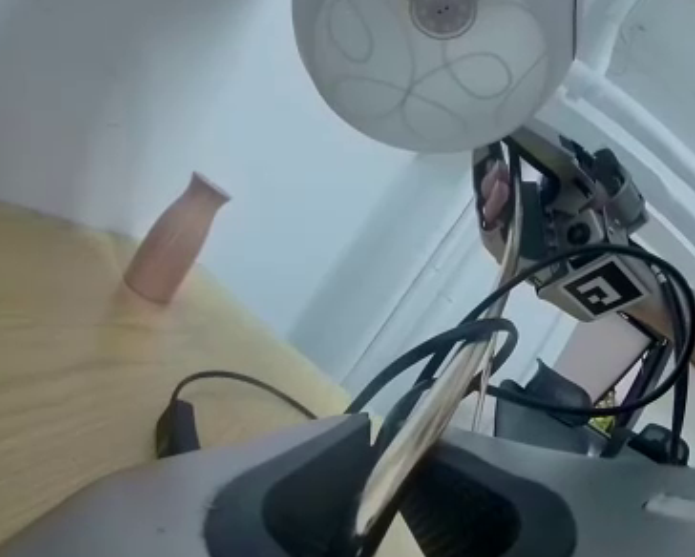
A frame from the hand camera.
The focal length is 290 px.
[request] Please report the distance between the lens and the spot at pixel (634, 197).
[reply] 0.157 metres.
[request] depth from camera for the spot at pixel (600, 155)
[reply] 0.175 metres.
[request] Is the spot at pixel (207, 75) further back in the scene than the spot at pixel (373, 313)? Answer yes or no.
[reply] No.
